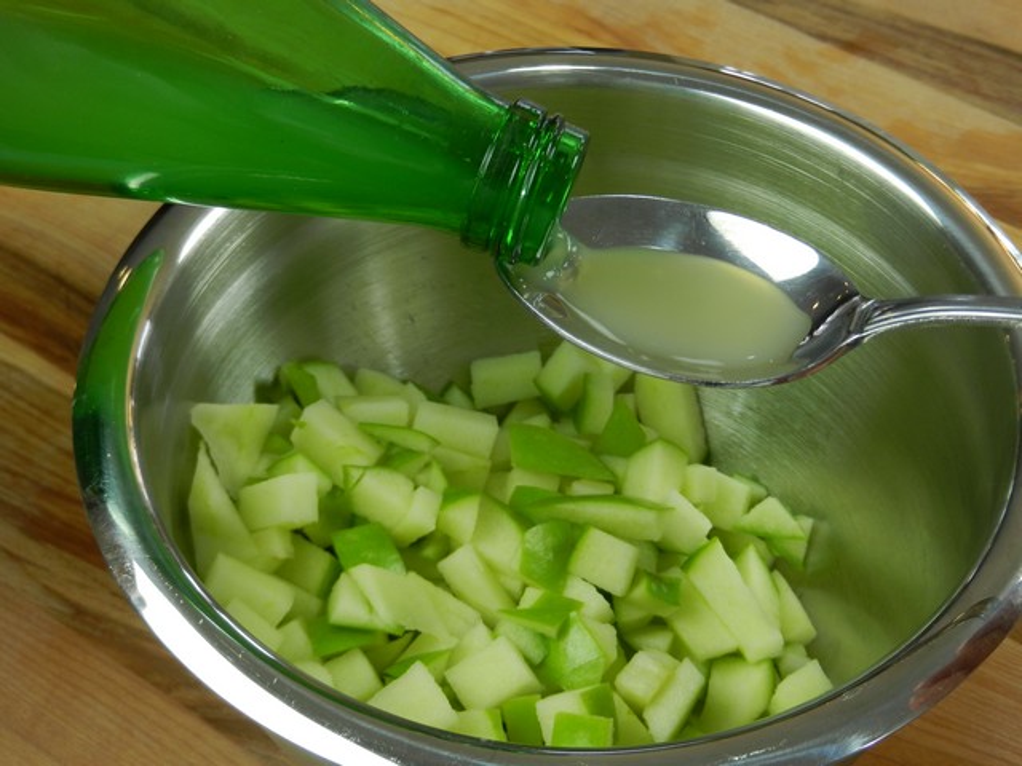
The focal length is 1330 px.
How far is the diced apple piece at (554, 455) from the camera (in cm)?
30.0
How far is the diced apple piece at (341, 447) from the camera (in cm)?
29.3
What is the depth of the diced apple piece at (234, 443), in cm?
28.3
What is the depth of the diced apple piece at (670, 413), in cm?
31.9
